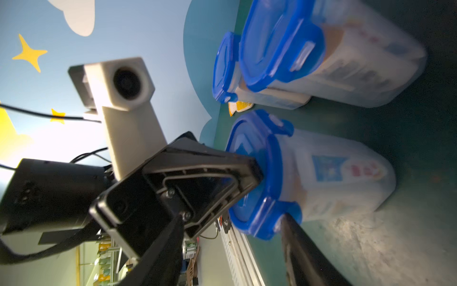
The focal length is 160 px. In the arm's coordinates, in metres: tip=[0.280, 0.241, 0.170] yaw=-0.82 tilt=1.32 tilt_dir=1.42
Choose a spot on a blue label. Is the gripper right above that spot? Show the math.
Blue label: pixel (327, 165)
Where the gripper would land: (258, 224)
Error right in the picture ≈ 0.017 m
Error up in the picture ≈ 0.037 m
Picture right, in the arm's axes = (cos(yaw), sin(yaw)) = (cos(-0.82), sin(-0.82)) = (0.682, -0.731)
Picture up, in the arm's axes = (-sin(yaw), cos(yaw)) = (0.731, 0.682)
Move = error right × picture right + error up × picture up = 0.017 × (0.682, -0.731) + 0.037 × (0.731, 0.682) = (0.039, 0.013) m
Target = tip + move = (0.280, 0.241) + (0.039, 0.013) = (0.319, 0.254) m
Distance to move = √(0.039² + 0.013²) = 0.041 m
Lined up (within 0.02 m)? 0.041 ≥ 0.02, so no
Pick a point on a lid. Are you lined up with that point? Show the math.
Lid: pixel (283, 43)
Where the gripper would land: (258, 224)
Error right in the picture ≈ 0.049 m
Error up in the picture ≈ 0.092 m
Picture right, in the arm's axes = (cos(yaw), sin(yaw)) = (cos(-0.82), sin(-0.82)) = (0.682, -0.731)
Picture up, in the arm's axes = (-sin(yaw), cos(yaw)) = (0.731, 0.682)
Move = error right × picture right + error up × picture up = 0.049 × (0.682, -0.731) + 0.092 × (0.731, 0.682) = (0.101, 0.027) m
Target = tip + move = (0.280, 0.241) + (0.101, 0.027) = (0.381, 0.268) m
Distance to move = √(0.101² + 0.027²) = 0.105 m
Lined up (within 0.02 m)? 0.105 ≥ 0.02, so no
